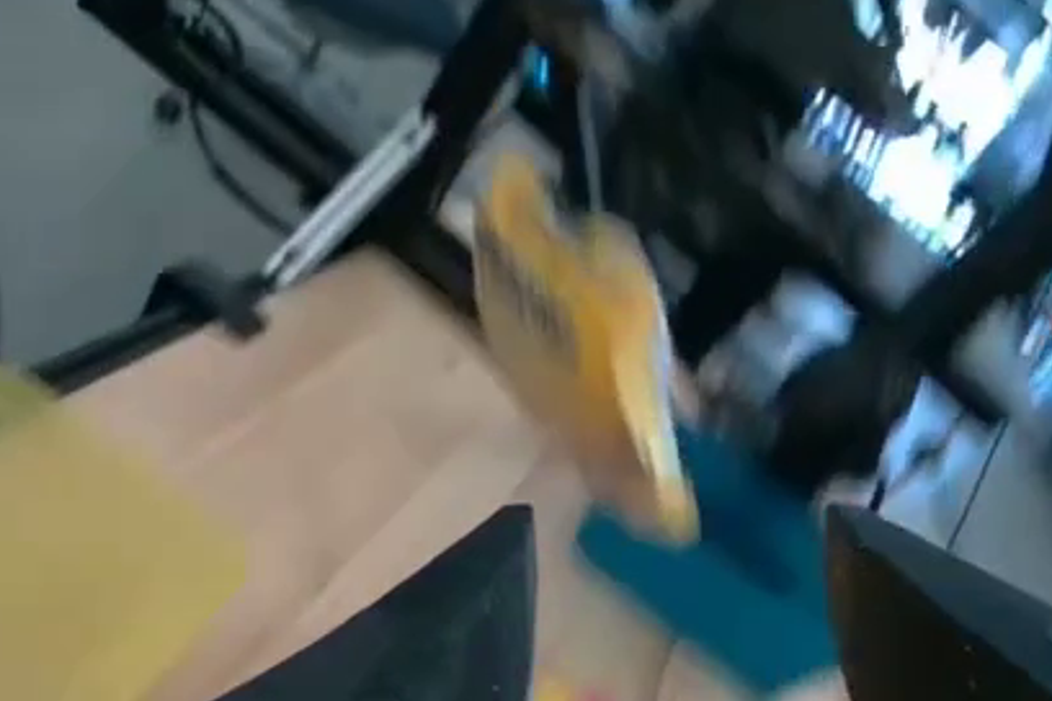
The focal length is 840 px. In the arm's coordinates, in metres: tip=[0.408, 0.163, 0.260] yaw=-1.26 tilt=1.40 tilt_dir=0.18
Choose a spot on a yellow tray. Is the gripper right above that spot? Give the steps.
Yellow tray: at (1, 516)
Spot straight below the gripper: below the image
Offset right in the image ≈ -0.120 m
Offset up in the image ≈ 0.167 m
Image right, in the arm's axes = (cos(yaw), sin(yaw)) = (cos(-1.26), sin(-1.26)) = (0.306, -0.952)
Image up, in the arm's axes = (-sin(yaw), cos(yaw)) = (0.952, 0.306)
Move = offset right × image right + offset up × image up = -0.120 × (0.306, -0.952) + 0.167 × (0.952, 0.306) = (0.122, 0.165) m
Goal = tip + move = (0.408, 0.163) + (0.122, 0.165) = (0.530, 0.328) m
Distance to move = √(0.122² + 0.165²) = 0.205 m
Lined up (within 0.02 m)? 0.205 ≥ 0.02, so no
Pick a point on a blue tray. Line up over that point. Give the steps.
Blue tray: at (720, 570)
Spot straight below the gripper: below the image
Offset right in the image ≈ 0.210 m
Offset up in the image ≈ 0.277 m
Image right, in the arm's axes = (cos(yaw), sin(yaw)) = (cos(-1.26), sin(-1.26)) = (0.306, -0.952)
Image up, in the arm's axes = (-sin(yaw), cos(yaw)) = (0.952, 0.306)
Move = offset right × image right + offset up × image up = 0.210 × (0.306, -0.952) + 0.277 × (0.952, 0.306) = (0.328, -0.115) m
Goal = tip + move = (0.408, 0.163) + (0.328, -0.115) = (0.736, 0.048) m
Distance to move = √(0.328² + (-0.115)²) = 0.348 m
Lined up before moving (within 0.02 m)? 0.348 ≥ 0.02, so no
